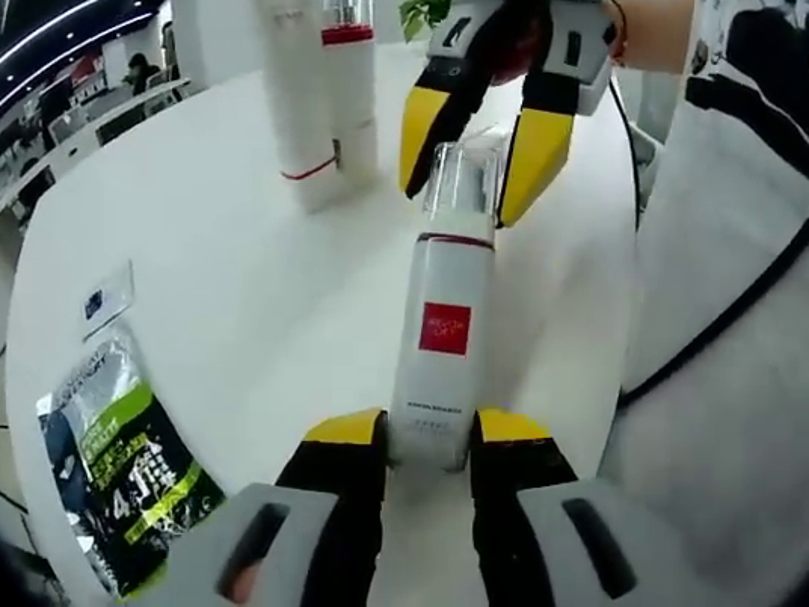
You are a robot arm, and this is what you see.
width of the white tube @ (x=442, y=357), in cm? 2.7 cm.
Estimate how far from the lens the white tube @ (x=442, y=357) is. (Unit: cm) 9.5 cm.
